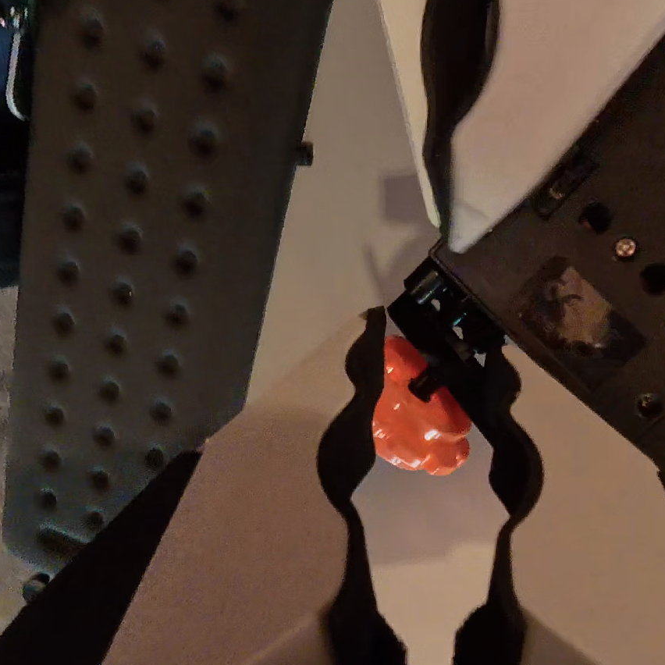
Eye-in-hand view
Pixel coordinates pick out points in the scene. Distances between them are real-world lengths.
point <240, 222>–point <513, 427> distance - 16.5 cm
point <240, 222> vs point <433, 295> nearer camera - Point <433, 295>
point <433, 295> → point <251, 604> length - 8.8 cm
